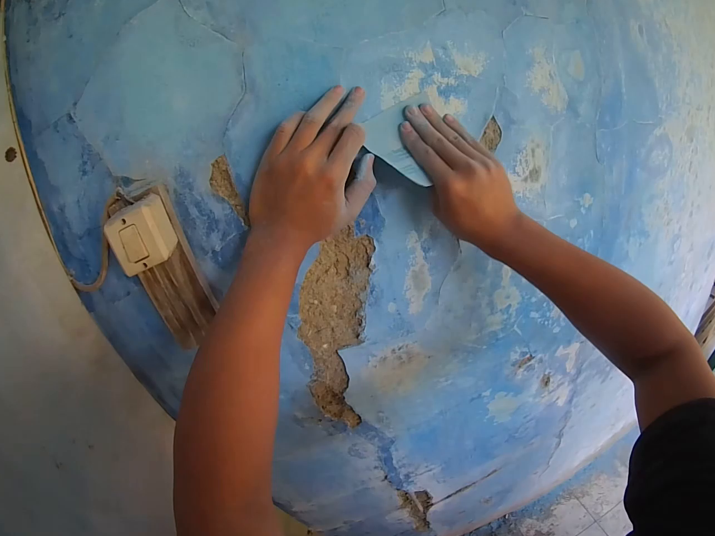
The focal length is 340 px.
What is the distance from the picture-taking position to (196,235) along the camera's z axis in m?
0.338

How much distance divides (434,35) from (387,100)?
0.091m

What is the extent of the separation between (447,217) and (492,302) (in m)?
0.212

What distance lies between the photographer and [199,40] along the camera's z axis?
9.76 inches

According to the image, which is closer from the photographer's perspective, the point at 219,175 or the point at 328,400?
the point at 219,175

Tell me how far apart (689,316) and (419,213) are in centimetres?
129.1

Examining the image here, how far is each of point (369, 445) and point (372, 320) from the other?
0.288 m

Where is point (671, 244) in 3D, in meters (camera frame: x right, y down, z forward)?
(0.759, -0.049, 0.570)

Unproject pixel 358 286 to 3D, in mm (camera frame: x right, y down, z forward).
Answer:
(1, 22, 413)

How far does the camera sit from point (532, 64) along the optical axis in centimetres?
32.6

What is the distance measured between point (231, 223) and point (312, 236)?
95 mm

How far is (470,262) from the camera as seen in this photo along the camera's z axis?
0.436m

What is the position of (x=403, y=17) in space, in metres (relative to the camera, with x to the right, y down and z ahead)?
(0.039, -0.257, 0.280)

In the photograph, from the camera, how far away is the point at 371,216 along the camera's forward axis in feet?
1.231

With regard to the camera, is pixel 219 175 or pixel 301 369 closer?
pixel 219 175

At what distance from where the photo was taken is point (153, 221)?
0.876ft

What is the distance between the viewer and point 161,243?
27.7cm

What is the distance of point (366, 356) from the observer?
0.462 meters

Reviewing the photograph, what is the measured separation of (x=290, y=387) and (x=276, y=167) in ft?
1.015

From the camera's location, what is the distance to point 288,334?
0.418m

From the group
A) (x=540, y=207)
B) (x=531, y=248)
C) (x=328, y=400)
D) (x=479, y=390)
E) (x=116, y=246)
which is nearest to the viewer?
(x=116, y=246)

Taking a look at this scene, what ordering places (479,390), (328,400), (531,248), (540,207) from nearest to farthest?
(531,248)
(540,207)
(328,400)
(479,390)

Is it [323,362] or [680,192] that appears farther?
[680,192]
